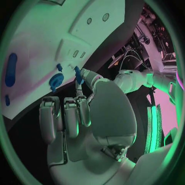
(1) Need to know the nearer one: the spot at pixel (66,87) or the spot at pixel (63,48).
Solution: the spot at pixel (63,48)
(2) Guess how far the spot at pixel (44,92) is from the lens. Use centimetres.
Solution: 17 cm
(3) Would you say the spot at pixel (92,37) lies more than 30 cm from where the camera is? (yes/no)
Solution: no
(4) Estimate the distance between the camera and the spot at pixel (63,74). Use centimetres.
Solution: 19 cm
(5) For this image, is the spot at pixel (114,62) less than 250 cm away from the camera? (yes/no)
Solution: yes
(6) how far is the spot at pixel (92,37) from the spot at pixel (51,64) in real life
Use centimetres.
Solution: 13 cm
